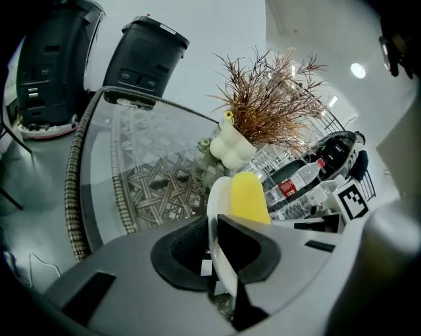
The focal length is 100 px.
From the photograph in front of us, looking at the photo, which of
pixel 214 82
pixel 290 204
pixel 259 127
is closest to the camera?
pixel 259 127

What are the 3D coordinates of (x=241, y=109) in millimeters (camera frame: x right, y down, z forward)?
(53, -106, 163)

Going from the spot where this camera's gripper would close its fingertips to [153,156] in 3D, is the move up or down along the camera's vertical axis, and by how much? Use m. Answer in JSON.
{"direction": "up", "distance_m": 0.069}

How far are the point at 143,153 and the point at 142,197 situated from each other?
6.7 cm

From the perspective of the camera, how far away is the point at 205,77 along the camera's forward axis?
53.60 inches

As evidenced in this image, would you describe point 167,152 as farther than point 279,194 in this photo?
No

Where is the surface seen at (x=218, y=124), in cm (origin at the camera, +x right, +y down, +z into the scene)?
(3.2, -22.3, 49.4)

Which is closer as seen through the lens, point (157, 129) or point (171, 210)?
point (171, 210)

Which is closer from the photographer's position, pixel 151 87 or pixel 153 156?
pixel 153 156

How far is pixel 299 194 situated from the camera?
11.21 inches

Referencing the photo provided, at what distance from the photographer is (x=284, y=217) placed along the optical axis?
0.251m

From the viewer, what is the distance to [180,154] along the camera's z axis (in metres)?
0.183

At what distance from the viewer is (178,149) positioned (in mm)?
188

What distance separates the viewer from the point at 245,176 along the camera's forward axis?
0.478 feet

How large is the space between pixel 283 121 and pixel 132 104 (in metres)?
0.313

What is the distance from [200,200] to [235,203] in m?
0.053

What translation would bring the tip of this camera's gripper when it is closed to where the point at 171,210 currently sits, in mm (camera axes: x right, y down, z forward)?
(-57, 0, 0)

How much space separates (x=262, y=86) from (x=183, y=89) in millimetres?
1790

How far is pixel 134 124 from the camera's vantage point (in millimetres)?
145

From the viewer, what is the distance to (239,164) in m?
0.228

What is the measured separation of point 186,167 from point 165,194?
0.218ft

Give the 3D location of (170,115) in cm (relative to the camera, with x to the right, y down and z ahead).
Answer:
(-11.6, -14.6, 24.9)

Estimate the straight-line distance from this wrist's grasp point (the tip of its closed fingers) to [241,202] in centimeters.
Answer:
3.9

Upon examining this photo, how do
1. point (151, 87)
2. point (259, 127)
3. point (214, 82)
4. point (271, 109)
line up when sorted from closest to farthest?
1. point (271, 109)
2. point (259, 127)
3. point (151, 87)
4. point (214, 82)

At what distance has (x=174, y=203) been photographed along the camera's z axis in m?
0.119

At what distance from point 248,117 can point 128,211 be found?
221mm

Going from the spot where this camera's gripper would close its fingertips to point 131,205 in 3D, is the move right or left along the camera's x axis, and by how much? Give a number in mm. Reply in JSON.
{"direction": "left", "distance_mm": 92}
